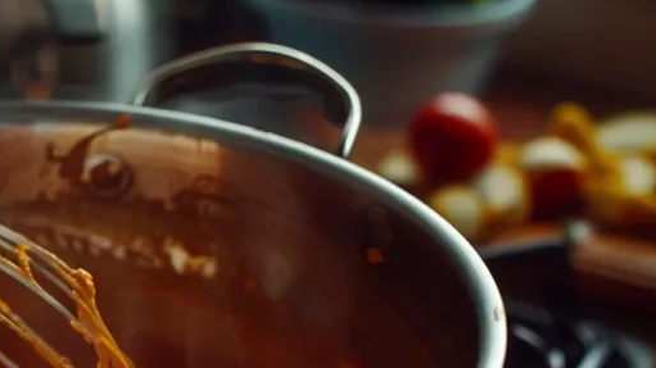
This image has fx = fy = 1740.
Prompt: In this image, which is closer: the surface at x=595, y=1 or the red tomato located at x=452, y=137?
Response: The red tomato located at x=452, y=137

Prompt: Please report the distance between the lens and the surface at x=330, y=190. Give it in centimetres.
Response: 57.4 centimeters

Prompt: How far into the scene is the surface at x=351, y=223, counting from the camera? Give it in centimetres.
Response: 57.4 centimeters

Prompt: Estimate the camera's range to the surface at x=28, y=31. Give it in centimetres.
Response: 79.7 centimeters

